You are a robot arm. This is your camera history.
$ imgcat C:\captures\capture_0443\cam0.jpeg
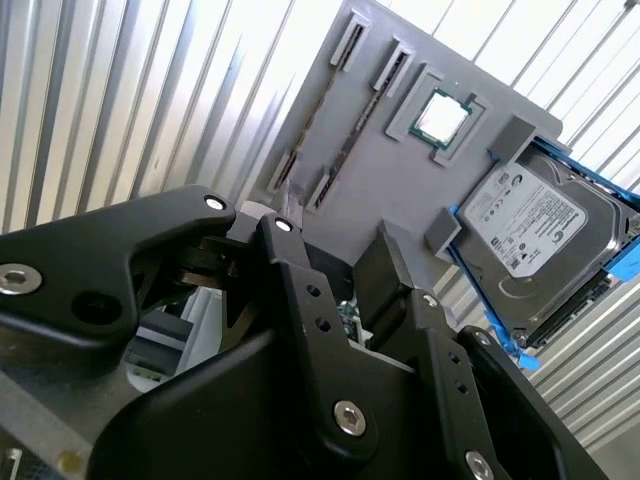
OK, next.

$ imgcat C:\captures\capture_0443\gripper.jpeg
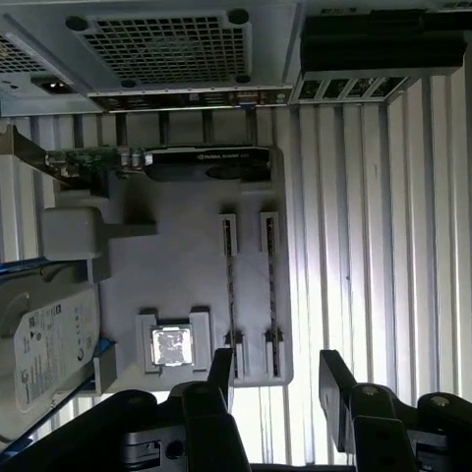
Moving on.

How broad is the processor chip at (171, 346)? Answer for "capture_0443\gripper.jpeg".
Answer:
1.4 inches
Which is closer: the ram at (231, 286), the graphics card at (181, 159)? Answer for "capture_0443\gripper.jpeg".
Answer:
the graphics card
